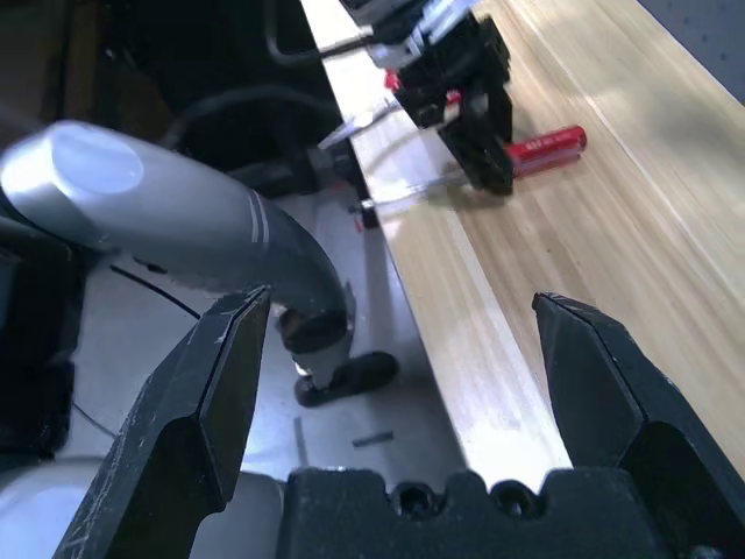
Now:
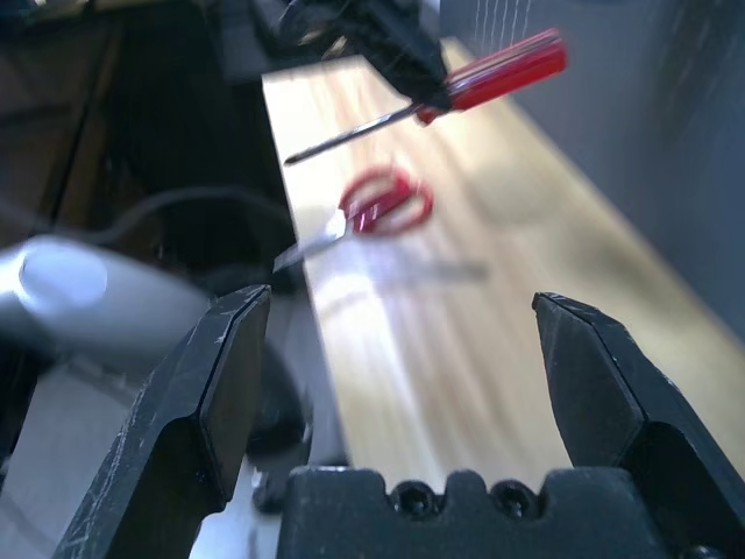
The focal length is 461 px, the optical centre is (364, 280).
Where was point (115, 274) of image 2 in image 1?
[149, 162]
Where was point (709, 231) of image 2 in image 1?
out of view
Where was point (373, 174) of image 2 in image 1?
hidden
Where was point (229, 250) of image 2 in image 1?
[248, 148]
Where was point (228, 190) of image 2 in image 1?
[243, 79]
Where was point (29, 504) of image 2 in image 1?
[87, 398]
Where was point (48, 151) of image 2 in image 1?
[41, 47]
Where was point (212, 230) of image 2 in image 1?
[229, 125]
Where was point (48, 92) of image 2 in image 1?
out of view
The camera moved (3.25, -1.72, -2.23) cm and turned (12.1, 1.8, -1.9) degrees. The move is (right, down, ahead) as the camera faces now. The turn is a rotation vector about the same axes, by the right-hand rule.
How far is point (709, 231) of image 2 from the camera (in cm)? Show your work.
In image 1: out of view, so can't triangulate
Depth ≈ 33.1 cm
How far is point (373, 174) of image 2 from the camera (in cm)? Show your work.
In image 1: hidden, so can't triangulate
Depth ≈ 48.0 cm
